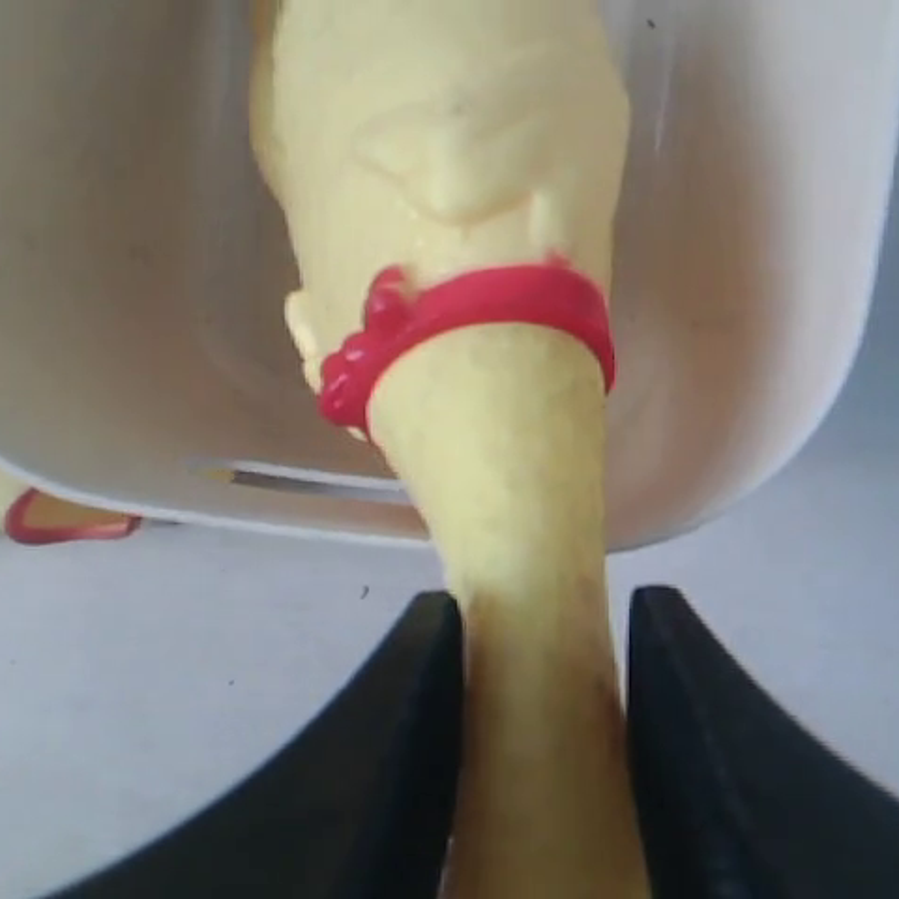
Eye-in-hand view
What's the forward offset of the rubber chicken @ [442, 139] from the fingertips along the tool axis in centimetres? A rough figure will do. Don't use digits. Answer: three centimetres
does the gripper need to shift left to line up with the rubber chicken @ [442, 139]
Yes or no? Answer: yes
